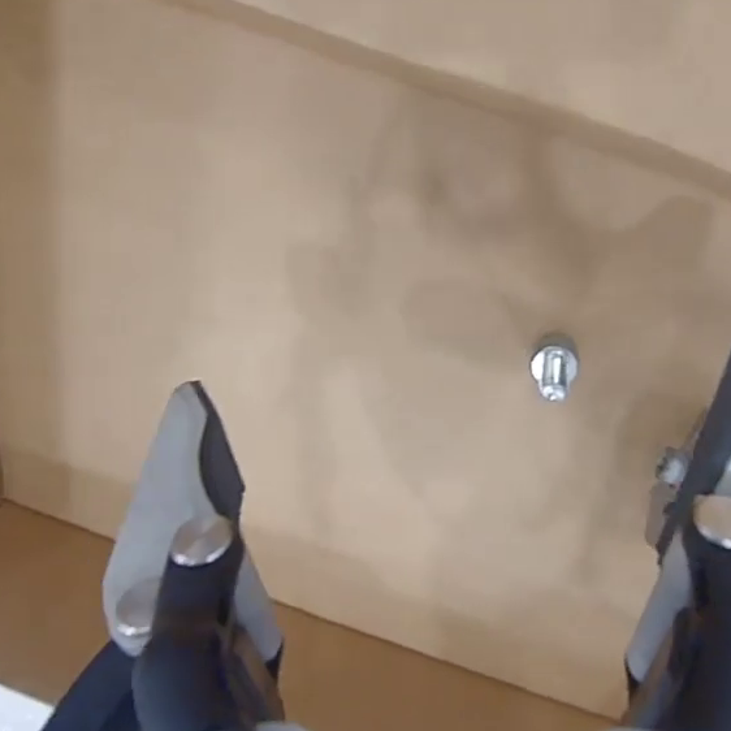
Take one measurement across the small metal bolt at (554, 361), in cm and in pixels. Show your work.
Actual span ≈ 1.8 cm
Endpoints: (554, 334), (554, 401)
Span in the image = 401 - 334 = 67 px
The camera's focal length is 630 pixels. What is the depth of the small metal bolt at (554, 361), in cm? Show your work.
Distance = focal length · actual span / span in the image = 630 · 1.8 / 67 = 16.9 cm
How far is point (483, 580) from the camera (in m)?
0.220
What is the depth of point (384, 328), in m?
0.177
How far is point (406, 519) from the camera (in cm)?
21.1
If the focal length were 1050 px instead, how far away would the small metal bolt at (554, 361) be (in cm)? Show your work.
Distance = focal length · actual span / span in the image = 1050 · 1.8 / 67 = 28.2 cm
